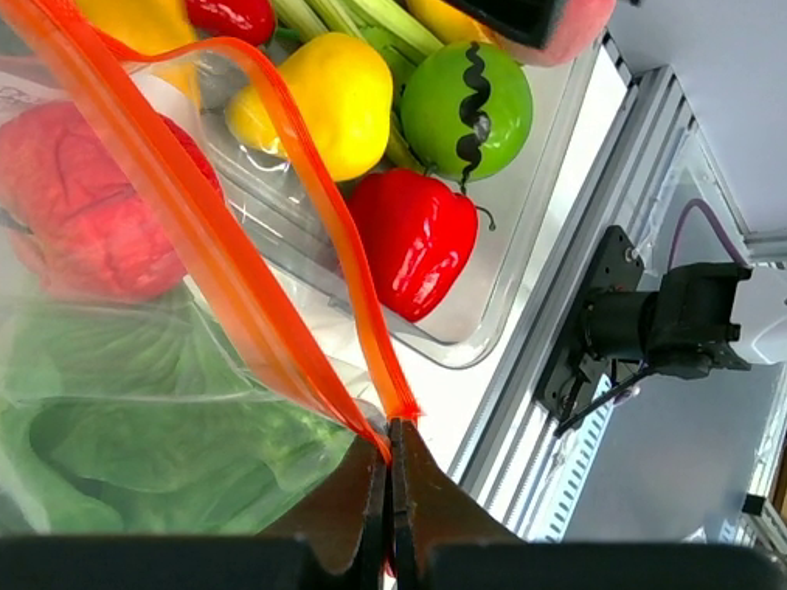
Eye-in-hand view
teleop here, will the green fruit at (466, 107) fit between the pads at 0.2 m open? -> Yes
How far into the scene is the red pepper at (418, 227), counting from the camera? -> 35.0 cm
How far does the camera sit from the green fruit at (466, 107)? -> 35.3 cm
